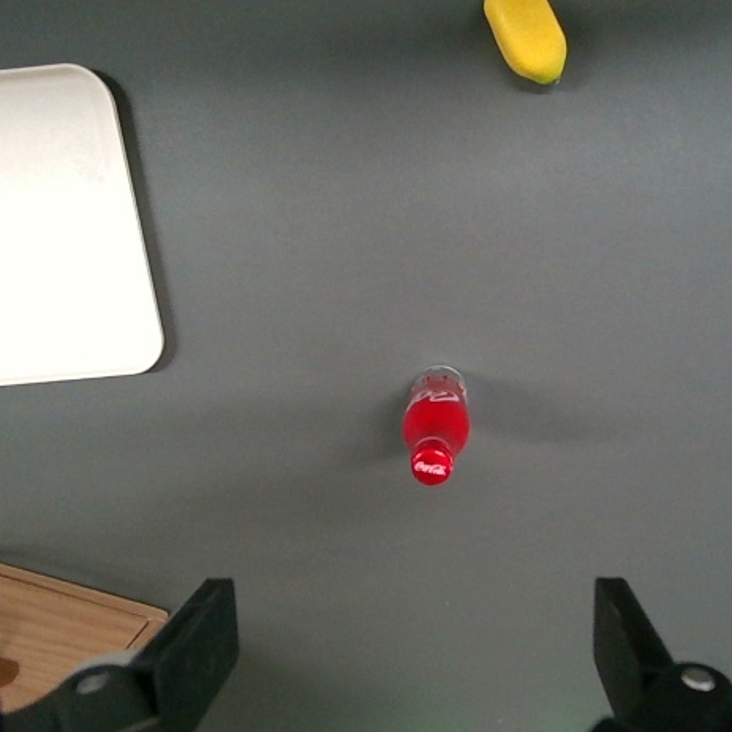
The bottle at (437, 426) lies roughly 283 millimetres from the fingertips.
